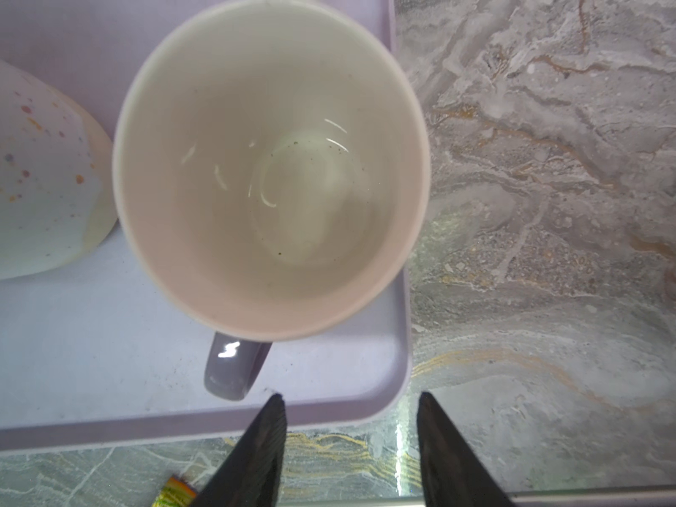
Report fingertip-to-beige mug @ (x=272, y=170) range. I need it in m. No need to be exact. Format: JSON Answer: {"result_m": 0.11}
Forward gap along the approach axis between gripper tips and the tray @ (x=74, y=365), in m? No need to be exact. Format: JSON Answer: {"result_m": 0.06}
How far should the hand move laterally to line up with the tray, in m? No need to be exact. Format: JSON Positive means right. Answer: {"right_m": -0.16}
